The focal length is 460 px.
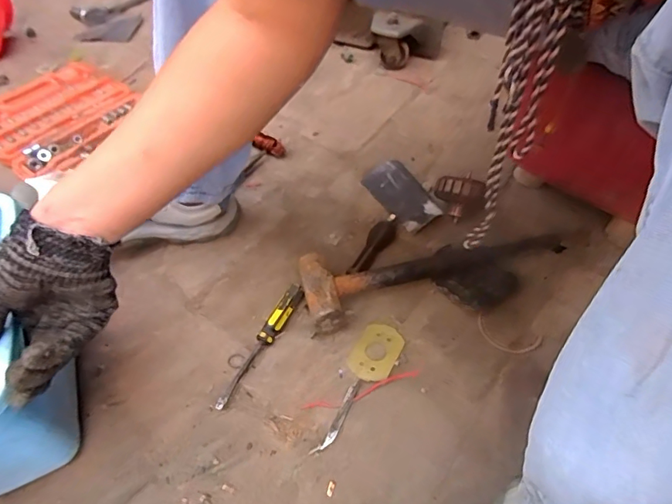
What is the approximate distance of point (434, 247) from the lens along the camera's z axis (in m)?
0.63

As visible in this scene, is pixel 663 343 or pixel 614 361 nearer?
pixel 663 343

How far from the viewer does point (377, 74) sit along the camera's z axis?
2.938ft

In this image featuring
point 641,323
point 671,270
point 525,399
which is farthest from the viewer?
point 525,399

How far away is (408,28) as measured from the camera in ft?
2.76

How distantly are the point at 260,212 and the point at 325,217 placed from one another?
0.10 m

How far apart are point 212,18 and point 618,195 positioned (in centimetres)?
45.7

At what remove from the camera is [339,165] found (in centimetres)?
73.8

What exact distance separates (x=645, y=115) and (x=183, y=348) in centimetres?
49.2

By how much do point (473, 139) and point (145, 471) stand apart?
64.4 centimetres

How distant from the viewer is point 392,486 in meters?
0.44

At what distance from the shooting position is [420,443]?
0.46m

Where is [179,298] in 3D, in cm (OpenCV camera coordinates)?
(-19.8, 5.8, 58.9)

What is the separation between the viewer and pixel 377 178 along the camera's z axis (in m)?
0.70

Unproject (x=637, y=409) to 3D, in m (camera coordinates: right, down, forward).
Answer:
(0.143, 0.075, 0.220)

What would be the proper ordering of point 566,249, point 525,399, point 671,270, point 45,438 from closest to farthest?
1. point 671,270
2. point 45,438
3. point 525,399
4. point 566,249

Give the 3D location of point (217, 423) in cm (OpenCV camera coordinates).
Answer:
(-12.4, 18.0, 48.8)

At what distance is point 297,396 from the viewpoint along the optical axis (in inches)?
19.83

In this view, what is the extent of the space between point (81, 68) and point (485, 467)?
996 millimetres

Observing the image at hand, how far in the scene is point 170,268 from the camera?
62.0 centimetres

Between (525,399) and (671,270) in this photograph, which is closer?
(671,270)
